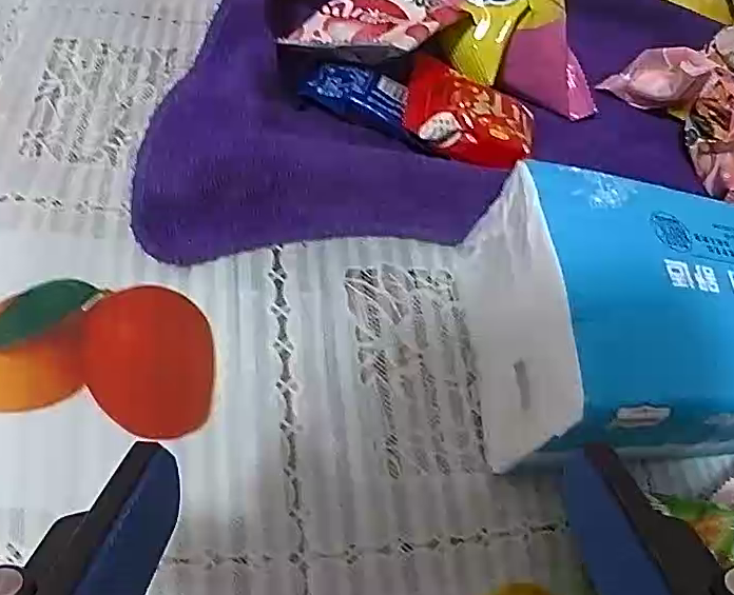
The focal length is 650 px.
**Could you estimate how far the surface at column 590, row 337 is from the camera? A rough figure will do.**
16 cm

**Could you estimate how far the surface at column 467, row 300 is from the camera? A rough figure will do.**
23 cm

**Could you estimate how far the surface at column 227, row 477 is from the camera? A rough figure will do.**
18 cm

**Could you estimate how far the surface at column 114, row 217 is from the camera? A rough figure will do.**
21 cm

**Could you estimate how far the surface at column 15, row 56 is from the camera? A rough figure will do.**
24 cm

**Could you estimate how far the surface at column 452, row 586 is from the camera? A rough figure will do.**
17 cm

